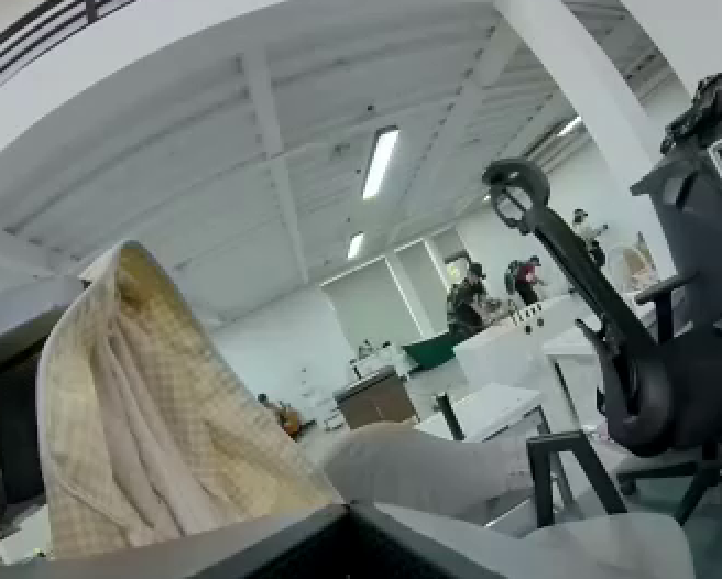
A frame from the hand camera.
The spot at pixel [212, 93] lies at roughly 179cm from the camera.
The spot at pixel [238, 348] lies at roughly 500cm from the camera.
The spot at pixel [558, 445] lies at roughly 52cm from the camera.
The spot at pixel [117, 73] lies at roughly 112cm from the camera.
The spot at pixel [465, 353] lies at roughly 370cm from the camera.
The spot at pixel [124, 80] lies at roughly 116cm from the camera.
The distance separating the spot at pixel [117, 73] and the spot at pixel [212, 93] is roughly 73cm.
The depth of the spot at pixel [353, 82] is 231cm.
